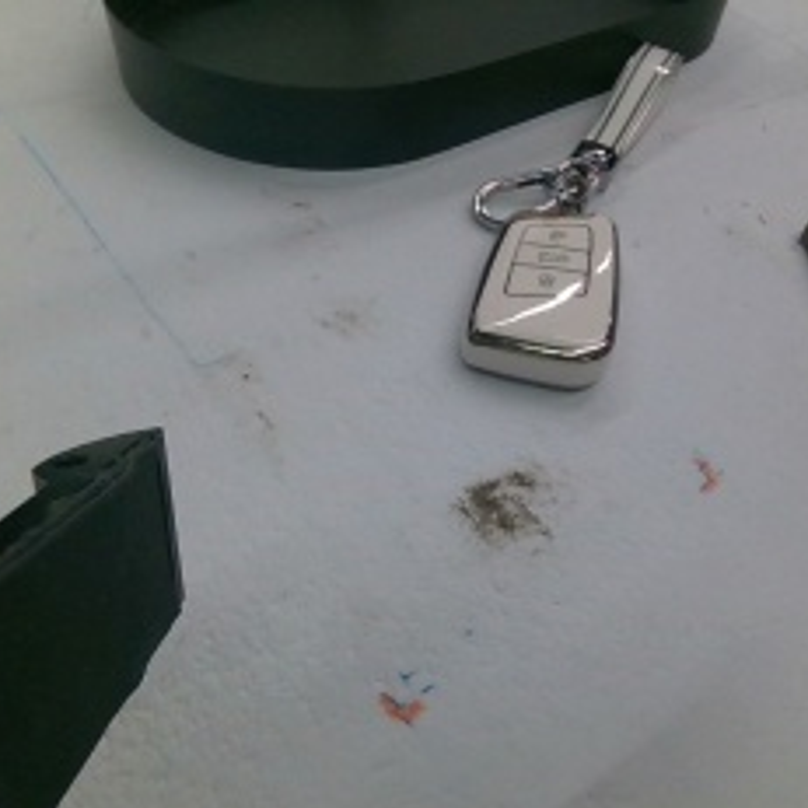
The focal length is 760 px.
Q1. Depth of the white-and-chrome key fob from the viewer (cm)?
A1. 20.2

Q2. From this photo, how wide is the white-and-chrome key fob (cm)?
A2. 3.7

